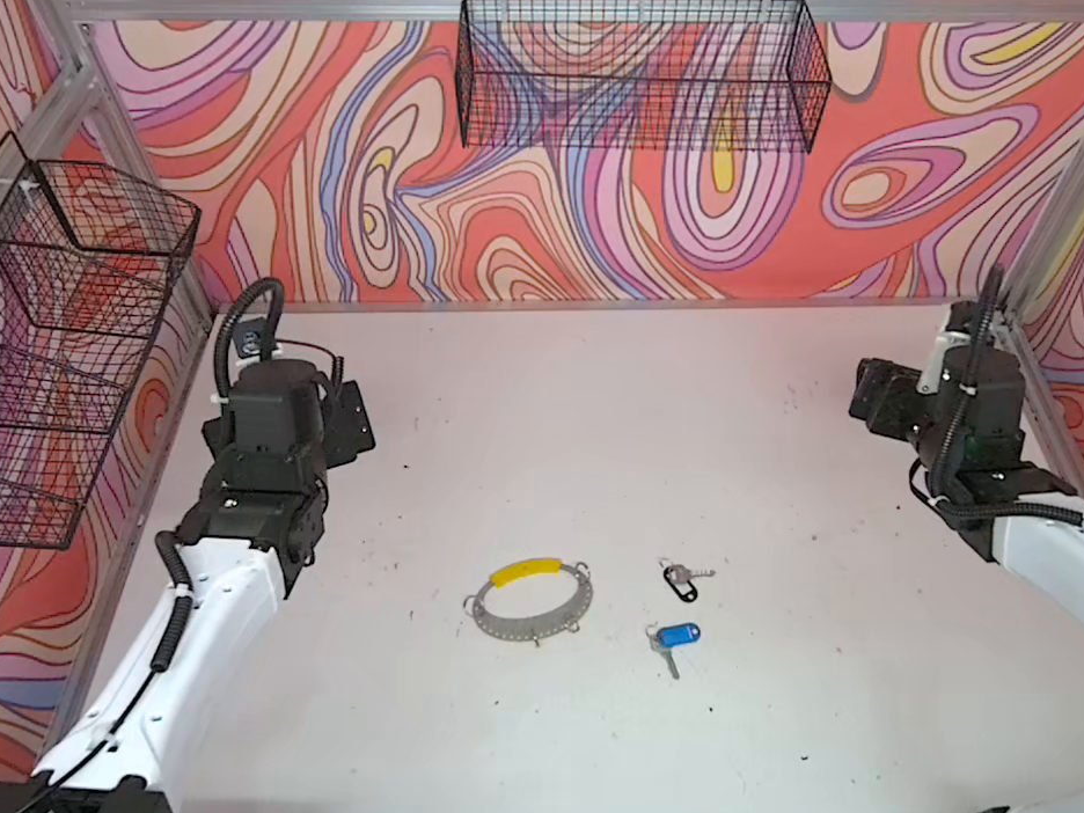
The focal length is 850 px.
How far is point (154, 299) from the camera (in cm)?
80.9
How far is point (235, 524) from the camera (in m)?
0.572
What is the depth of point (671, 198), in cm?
115.7
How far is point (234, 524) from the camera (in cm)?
57.2
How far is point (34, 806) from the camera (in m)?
0.418
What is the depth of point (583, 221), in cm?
118.6
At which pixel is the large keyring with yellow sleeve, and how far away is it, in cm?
(536, 628), 91.7 cm
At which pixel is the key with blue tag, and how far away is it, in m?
(686, 634), 0.918 m
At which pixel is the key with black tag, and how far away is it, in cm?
(679, 575), 96.2 cm
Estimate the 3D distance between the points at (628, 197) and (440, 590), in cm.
57.3
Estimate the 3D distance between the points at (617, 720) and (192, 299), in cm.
84.3
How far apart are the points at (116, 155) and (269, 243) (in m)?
0.215
